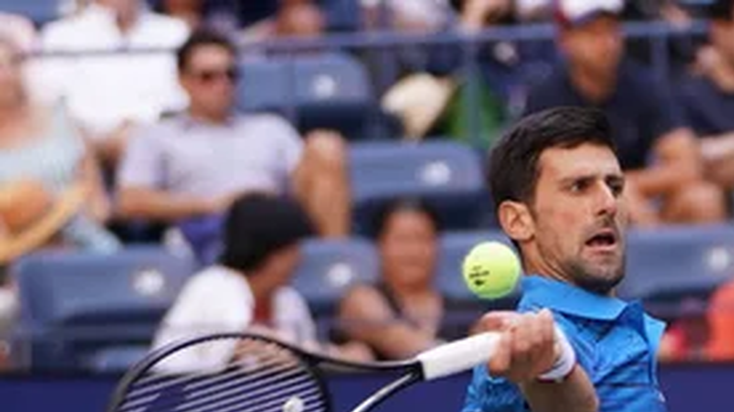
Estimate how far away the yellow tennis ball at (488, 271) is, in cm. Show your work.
Endpoints: (491, 240), (491, 301)
True size ≈ 8.1 cm
Size in the image = 301 − 240 = 61 px
Focal length ≈ 6310 px
Depth = focal length × true size / size in the image = 6310 × 8.1 / 61 = 837.9 cm
